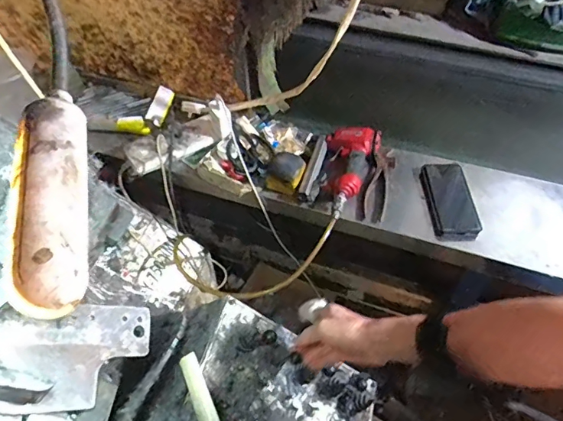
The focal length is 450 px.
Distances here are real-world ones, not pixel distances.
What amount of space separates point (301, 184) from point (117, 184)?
1.336ft

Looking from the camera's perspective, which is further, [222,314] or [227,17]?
[227,17]

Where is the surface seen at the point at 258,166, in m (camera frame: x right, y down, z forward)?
(-0.050, -0.093, 0.968)

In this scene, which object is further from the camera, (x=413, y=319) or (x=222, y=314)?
(x=222, y=314)

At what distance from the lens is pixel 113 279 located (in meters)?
0.844

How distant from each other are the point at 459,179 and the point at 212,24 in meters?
0.611

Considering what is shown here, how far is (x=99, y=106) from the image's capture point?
1119 millimetres

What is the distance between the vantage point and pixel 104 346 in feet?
1.338

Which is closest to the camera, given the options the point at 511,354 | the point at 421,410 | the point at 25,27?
the point at 511,354

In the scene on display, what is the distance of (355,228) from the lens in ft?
3.017

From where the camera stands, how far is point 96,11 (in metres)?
0.988

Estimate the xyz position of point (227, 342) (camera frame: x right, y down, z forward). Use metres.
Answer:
(-0.086, 0.211, 0.732)

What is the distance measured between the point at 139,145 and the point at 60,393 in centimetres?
68.5

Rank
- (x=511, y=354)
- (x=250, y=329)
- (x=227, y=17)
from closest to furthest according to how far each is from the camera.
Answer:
(x=511, y=354) < (x=250, y=329) < (x=227, y=17)

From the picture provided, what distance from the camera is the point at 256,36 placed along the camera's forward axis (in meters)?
0.979

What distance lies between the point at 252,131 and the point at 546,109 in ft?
2.598

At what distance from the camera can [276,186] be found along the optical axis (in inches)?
36.70

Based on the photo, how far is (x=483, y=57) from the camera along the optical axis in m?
1.274

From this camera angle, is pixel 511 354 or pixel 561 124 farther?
pixel 561 124

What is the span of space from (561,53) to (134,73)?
1.121 m

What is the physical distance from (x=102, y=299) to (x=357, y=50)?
0.972m

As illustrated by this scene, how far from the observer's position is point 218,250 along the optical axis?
168.6 centimetres

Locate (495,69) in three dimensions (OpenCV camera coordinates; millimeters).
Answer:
(593, -391, 1248)
